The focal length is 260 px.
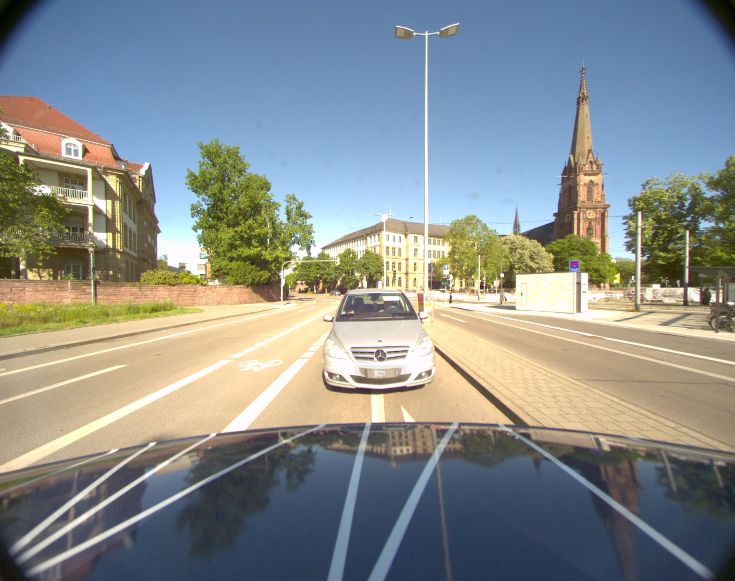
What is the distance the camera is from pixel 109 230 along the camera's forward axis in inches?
1158

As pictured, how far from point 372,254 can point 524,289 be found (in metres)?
52.6

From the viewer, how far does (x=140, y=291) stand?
22.2 metres

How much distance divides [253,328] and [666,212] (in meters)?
60.2

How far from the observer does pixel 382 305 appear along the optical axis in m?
5.24

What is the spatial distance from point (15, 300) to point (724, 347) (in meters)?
36.2

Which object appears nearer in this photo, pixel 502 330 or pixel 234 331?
pixel 502 330

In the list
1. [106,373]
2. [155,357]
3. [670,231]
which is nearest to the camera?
[106,373]

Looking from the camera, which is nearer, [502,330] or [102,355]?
[102,355]

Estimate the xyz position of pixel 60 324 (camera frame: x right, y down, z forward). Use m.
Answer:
(-13.83, 1.39, 11.58)

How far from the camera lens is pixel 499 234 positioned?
63.6 metres

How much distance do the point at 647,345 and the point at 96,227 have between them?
45344 millimetres

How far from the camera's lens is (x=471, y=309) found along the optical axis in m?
21.4

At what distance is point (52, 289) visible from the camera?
18.7m

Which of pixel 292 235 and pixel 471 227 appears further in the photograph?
pixel 471 227

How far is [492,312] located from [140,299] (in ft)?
94.4

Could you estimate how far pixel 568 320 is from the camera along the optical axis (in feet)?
46.5

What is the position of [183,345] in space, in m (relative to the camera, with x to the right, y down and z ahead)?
(-6.20, 1.76, 8.66)

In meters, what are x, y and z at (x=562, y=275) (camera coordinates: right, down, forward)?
(13.17, -1.21, 17.58)

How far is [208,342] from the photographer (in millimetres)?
9034

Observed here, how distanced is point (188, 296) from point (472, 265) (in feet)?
184

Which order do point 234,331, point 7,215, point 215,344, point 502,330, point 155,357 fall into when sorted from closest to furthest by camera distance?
point 155,357, point 215,344, point 502,330, point 234,331, point 7,215

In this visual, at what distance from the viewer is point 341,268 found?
258ft
